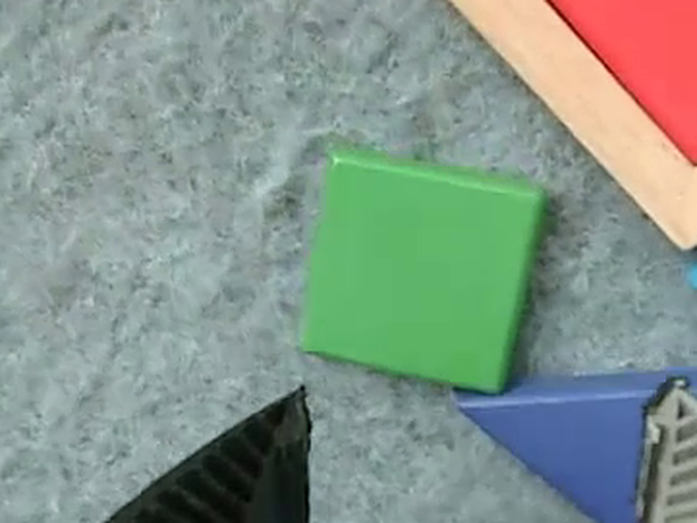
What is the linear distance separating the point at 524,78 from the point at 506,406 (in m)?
0.054

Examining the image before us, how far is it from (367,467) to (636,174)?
7.2 cm

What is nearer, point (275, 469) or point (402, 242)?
point (275, 469)

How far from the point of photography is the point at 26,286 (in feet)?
0.532

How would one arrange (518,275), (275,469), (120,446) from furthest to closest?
1. (120,446)
2. (518,275)
3. (275,469)

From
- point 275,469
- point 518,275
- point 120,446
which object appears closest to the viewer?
point 275,469

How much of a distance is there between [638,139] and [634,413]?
0.045 meters

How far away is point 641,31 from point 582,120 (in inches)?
0.58

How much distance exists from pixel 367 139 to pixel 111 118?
0.147 ft

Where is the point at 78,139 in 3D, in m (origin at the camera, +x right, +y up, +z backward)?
(-0.047, 0.021, -0.154)

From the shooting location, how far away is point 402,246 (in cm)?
14.1

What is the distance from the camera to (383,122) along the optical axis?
14.6cm

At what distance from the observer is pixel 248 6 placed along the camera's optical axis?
14.4cm

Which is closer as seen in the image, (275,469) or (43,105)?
(275,469)

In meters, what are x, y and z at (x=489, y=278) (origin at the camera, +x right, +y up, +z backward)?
(0.023, -0.003, -0.140)

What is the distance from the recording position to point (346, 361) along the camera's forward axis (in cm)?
14.8

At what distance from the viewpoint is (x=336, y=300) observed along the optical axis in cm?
14.4

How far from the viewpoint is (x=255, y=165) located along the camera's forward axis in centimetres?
15.0

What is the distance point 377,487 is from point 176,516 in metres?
0.069

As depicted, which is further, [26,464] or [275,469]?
[26,464]

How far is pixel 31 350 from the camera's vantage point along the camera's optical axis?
16.6 cm

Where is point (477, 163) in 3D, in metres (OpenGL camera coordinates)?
(0.022, 0.016, -0.145)

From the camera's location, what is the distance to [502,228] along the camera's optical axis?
0.138 meters
